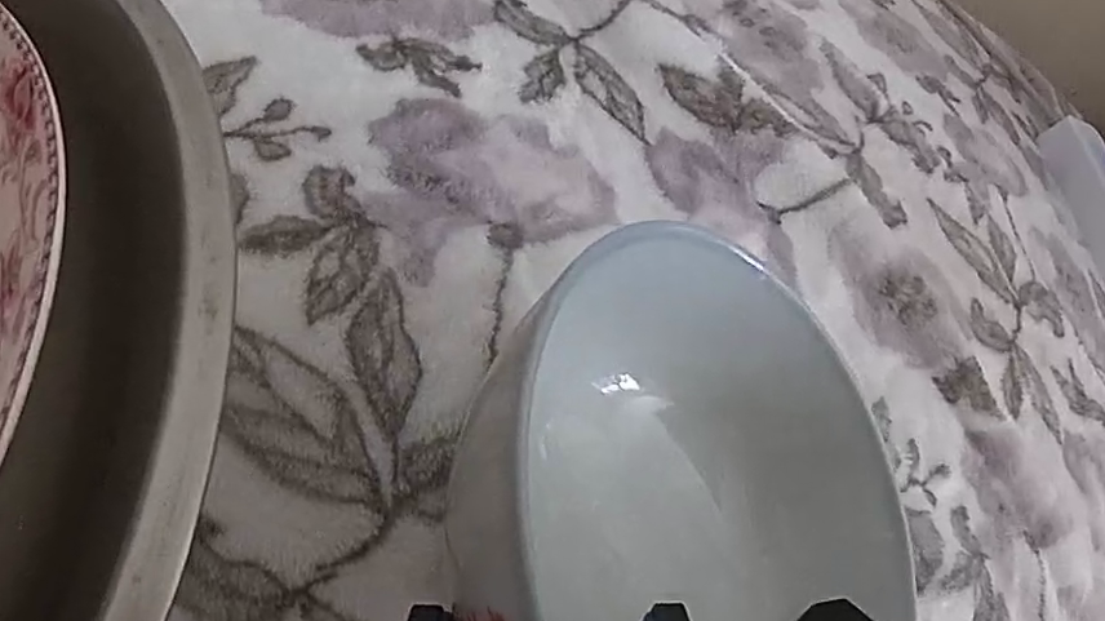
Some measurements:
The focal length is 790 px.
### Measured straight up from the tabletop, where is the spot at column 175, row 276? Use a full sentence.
The spot at column 175, row 276 is 5.8 centimeters above the tabletop.

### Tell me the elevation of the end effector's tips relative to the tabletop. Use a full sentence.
The tool tip's height over the tabletop is 3.4 centimeters.

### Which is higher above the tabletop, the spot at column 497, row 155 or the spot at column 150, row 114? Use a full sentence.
The one that's higher is the spot at column 150, row 114.

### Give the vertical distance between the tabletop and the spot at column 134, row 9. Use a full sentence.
Relative to the tabletop, the height of the spot at column 134, row 9 is 5.6 centimeters.

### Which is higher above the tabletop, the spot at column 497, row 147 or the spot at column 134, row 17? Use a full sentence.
The one that's higher is the spot at column 134, row 17.

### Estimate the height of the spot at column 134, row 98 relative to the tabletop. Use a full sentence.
The spot at column 134, row 98 is 5.5 centimeters above the tabletop.

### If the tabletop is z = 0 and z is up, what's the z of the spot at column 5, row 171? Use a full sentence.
Measured up from the tabletop, the spot at column 5, row 171 is at 4.2 centimeters.

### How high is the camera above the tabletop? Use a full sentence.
The lens's height over the tabletop is 15.8 centimeters.

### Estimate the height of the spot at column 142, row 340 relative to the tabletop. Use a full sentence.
The spot at column 142, row 340 is 5.6 centimeters above the tabletop.

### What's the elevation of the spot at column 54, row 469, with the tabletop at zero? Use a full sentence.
The spot at column 54, row 469 is 5.4 centimeters above the tabletop.

